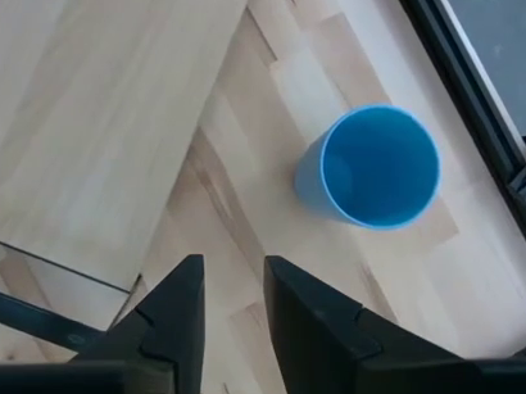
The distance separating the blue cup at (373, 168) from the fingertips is 0.257 m.
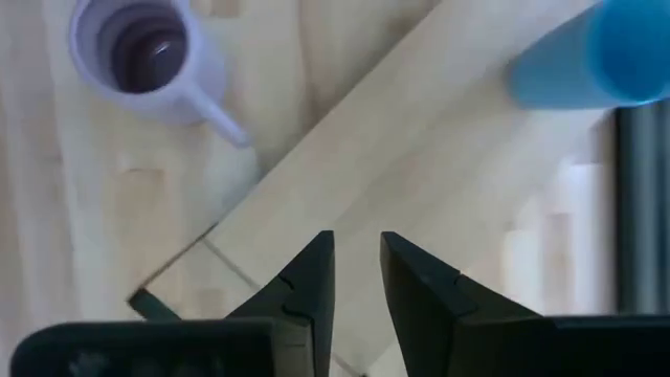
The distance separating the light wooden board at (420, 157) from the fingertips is 0.224 m.
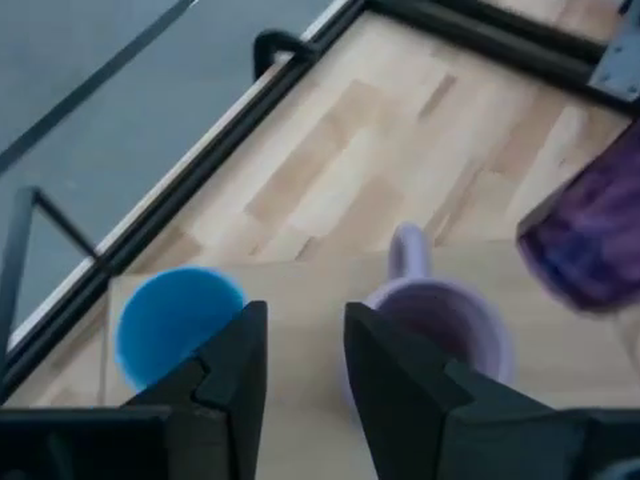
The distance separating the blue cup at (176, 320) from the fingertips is 0.209 m.
